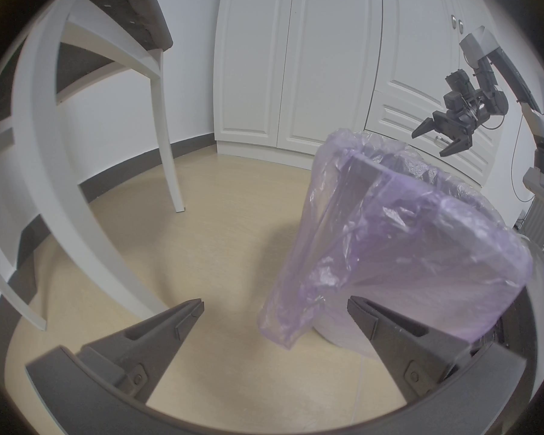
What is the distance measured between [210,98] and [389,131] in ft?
3.75

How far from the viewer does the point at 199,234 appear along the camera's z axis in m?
0.36

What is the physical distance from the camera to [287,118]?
67.4 cm

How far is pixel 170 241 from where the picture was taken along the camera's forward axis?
325 millimetres

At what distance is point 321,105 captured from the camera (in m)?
0.59

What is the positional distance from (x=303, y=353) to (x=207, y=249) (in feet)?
0.88

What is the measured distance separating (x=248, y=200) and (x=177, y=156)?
71.0 centimetres

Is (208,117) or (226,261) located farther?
(208,117)

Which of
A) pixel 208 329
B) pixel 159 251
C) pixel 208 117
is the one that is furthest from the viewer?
pixel 208 117

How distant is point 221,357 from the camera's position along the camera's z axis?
163mm

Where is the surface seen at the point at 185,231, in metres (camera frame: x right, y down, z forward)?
(-0.217, 0.033, 0.360)

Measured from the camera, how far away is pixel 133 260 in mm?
267

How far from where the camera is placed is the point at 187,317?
7.0cm

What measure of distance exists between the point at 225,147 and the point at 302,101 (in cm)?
50.7

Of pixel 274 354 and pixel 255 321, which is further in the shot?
pixel 255 321

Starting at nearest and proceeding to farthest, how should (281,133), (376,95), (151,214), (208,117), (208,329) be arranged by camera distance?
(208,329) → (151,214) → (376,95) → (281,133) → (208,117)

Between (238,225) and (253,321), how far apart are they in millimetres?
239

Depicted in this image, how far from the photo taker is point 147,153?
0.65 meters

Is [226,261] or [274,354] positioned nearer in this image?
[274,354]

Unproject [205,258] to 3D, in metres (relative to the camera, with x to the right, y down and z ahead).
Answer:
(-0.137, 0.084, 0.303)

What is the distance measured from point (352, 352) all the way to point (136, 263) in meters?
0.44

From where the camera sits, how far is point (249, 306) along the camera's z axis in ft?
0.76

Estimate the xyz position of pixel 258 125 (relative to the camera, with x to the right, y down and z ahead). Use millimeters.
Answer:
(-68, -476, 738)
